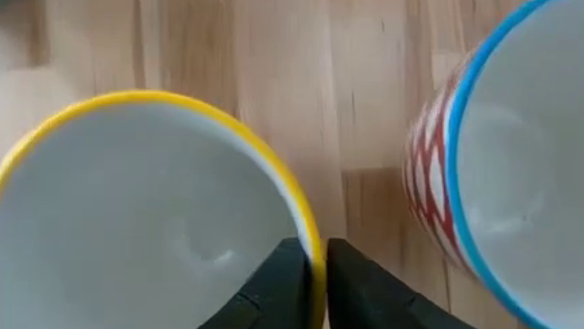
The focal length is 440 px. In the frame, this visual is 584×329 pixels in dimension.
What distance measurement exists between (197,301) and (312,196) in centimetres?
7.4

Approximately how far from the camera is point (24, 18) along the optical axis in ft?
0.693

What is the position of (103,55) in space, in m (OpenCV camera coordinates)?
(-0.090, -0.052, 0.208)

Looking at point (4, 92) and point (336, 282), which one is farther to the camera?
point (4, 92)

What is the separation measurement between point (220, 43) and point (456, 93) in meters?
0.137

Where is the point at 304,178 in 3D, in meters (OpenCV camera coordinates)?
(0.005, 0.007, 0.200)

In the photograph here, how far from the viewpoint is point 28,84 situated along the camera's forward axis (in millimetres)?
210

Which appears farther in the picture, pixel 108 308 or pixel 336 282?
pixel 108 308

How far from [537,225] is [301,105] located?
0.379ft

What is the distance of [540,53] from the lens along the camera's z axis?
10.2 centimetres

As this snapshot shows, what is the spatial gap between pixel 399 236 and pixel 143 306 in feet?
0.376

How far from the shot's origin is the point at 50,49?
0.689 ft

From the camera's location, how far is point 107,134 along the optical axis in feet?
0.368

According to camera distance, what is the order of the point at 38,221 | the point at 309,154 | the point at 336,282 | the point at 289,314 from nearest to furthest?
the point at 289,314, the point at 336,282, the point at 38,221, the point at 309,154

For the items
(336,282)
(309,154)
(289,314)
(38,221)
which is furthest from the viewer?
(309,154)

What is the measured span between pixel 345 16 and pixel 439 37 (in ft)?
0.140

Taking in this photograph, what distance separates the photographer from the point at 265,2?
0.671 ft

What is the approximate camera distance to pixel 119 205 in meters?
0.131

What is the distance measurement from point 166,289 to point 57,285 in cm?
3.7

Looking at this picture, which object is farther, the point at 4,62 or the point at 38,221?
the point at 4,62

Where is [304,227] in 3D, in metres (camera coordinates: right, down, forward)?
(0.003, 0.014, 0.096)

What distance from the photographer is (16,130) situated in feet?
0.687

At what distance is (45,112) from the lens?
209mm
